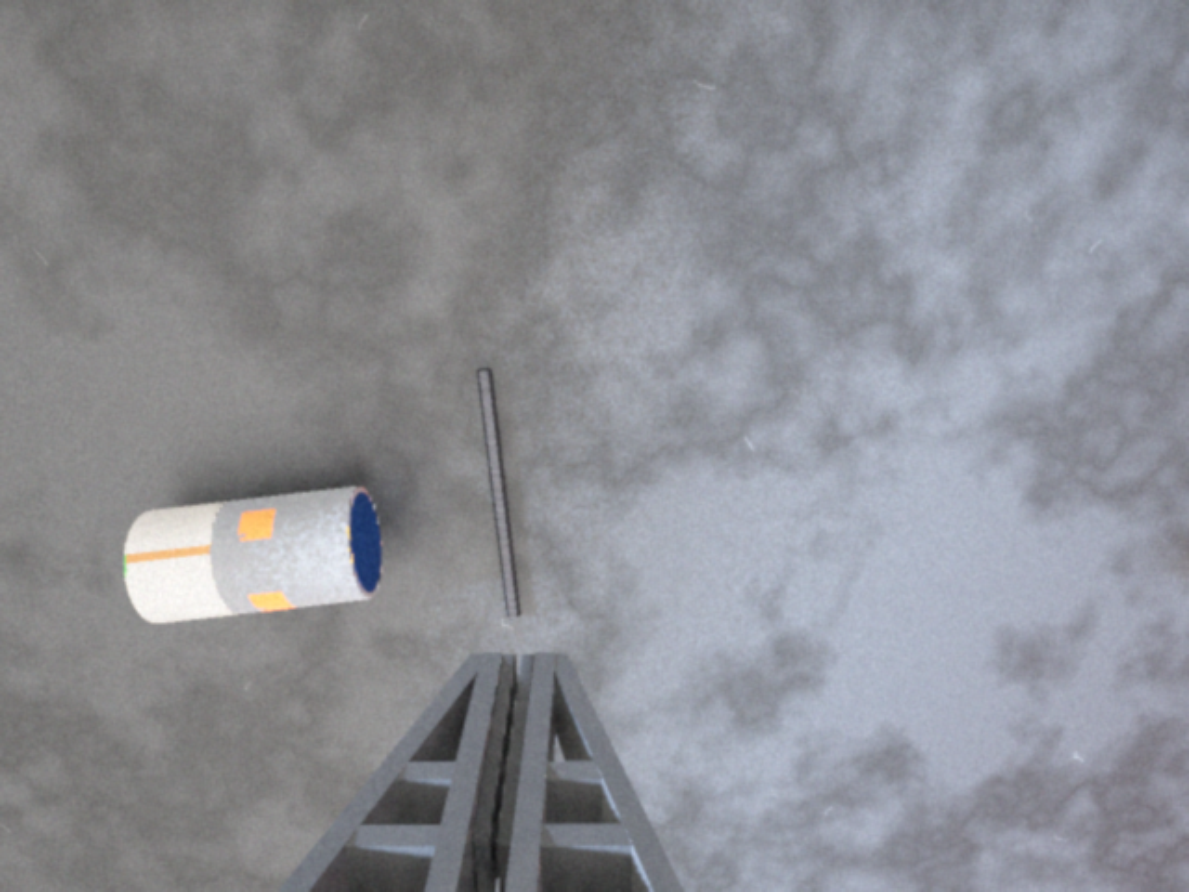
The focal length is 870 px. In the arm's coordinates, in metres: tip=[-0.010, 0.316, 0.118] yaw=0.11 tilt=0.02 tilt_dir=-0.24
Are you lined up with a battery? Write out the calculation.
Battery: at (253, 554)
Spot straight below the gripper: (544, 441)
Offset right in the picture ~ -0.063 m
Offset up in the picture ~ -0.016 m
Picture right, in the arm's axes = (cos(yaw), sin(yaw)) = (cos(0.11), sin(0.11)) = (0.994, 0.110)
Picture up, in the arm's axes = (-sin(yaw), cos(yaw)) = (-0.110, 0.994)
Move = offset right * picture right + offset up * picture up = -0.063 * (0.994, 0.110) + (-0.016) * (-0.110, 0.994) = (-0.061, -0.023) m
Target = tip + move = (-0.010, 0.316) + (-0.061, -0.023) = (-0.071, 0.293) m
Distance to move = sqrt((-0.061)**2 + (-0.023)**2) = 0.065 m
Lined up (within 0.02 m)? 0.065 >= 0.02, so no
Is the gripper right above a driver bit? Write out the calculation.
Driver bit: at (498, 491)
Spot straight below the gripper: (544, 441)
Offset right in the picture ~ -0.011 m
Offset up in the picture ~ -0.011 m
Picture right, in the arm's axes = (cos(yaw), sin(yaw)) = (cos(0.11), sin(0.11)) = (0.994, 0.110)
Picture up, in the arm's axes = (-sin(yaw), cos(yaw)) = (-0.110, 0.994)
Move = offset right * picture right + offset up * picture up = -0.011 * (0.994, 0.110) + (-0.011) * (-0.110, 0.994) = (-0.010, -0.012) m
Target = tip + move = (-0.010, 0.316) + (-0.010, -0.012) = (-0.020, 0.304) m
Distance to move = sqrt((-0.010)**2 + (-0.012)**2) = 0.016 m
Lined up (within 0.02 m)? 0.016 < 0.02, so yes
